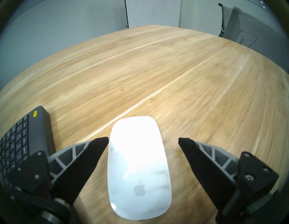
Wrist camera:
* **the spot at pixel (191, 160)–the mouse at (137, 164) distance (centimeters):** 4.9
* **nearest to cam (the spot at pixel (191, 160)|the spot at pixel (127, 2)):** spot at pixel (191, 160)
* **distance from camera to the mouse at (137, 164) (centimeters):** 10.0
